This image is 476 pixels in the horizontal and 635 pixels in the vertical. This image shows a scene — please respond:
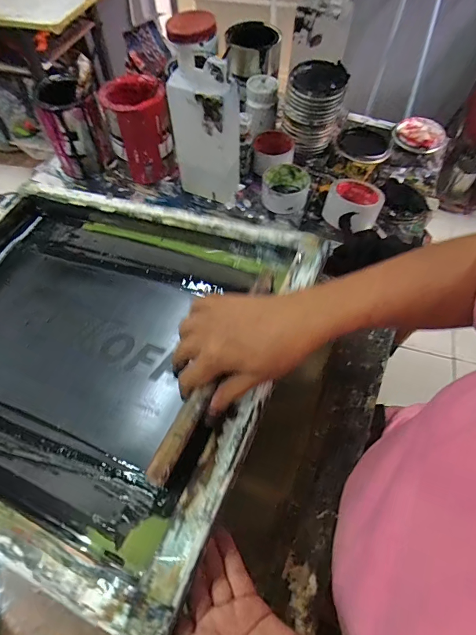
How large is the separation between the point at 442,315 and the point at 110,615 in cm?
40.6

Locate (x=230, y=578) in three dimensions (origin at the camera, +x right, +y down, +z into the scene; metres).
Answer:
(-0.007, 0.238, 0.328)

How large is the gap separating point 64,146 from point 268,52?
0.424 metres

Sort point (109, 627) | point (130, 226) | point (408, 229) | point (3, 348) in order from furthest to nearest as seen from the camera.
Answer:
1. point (408, 229)
2. point (130, 226)
3. point (3, 348)
4. point (109, 627)

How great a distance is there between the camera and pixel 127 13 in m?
1.741

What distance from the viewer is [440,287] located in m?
0.367

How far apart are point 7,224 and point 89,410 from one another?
390mm

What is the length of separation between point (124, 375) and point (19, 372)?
0.484ft

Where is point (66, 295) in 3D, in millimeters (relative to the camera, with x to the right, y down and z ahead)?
(-257, -33, 541)

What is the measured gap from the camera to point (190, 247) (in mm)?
559

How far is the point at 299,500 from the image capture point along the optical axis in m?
0.441

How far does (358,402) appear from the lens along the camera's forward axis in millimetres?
509

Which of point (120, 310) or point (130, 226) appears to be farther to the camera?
point (130, 226)

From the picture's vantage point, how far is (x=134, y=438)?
0.404 m

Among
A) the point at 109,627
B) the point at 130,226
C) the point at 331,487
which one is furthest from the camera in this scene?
the point at 130,226

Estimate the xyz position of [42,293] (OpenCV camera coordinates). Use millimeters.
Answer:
(-303, -38, 557)

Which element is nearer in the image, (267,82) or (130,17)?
(267,82)

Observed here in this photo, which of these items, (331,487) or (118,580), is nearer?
(118,580)

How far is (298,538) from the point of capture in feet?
1.385

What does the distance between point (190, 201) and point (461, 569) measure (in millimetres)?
637

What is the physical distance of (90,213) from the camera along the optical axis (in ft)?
2.061

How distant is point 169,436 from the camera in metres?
0.307

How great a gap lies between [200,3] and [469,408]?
2.292 metres
